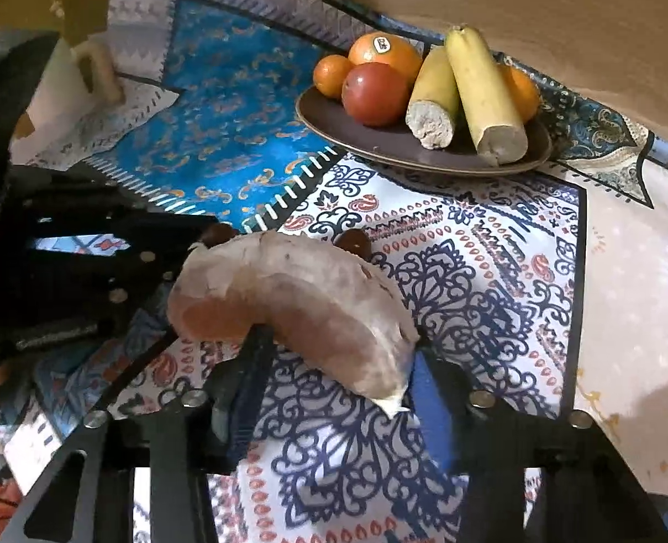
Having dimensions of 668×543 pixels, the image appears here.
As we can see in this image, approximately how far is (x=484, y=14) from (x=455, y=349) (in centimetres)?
30.5

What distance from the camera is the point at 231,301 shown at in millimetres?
116

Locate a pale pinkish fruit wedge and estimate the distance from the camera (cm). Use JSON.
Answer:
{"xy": [301, 300], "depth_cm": 11.2}

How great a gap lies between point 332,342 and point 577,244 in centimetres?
15.6

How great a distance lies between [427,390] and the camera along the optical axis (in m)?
0.09

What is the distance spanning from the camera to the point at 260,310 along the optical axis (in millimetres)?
116

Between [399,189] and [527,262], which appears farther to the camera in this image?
[399,189]

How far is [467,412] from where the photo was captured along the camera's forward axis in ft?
0.24

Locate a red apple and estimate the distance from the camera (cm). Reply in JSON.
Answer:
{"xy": [375, 94], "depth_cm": 20.6}

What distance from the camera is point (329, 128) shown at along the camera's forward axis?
8.46 inches

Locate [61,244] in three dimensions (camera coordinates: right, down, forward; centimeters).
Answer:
(-18.7, -1.5, 18.0)

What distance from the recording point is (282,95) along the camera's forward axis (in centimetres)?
28.2

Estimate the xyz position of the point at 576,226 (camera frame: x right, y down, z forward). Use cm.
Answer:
(14.9, -2.5, 17.1)

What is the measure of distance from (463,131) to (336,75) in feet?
0.34

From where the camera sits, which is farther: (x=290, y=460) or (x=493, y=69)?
(x=493, y=69)

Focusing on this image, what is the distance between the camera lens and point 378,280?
0.12 m

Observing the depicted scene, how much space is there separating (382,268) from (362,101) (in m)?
0.12

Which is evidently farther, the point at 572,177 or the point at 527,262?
the point at 572,177

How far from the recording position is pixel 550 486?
5.2 centimetres

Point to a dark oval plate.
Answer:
(384, 151)
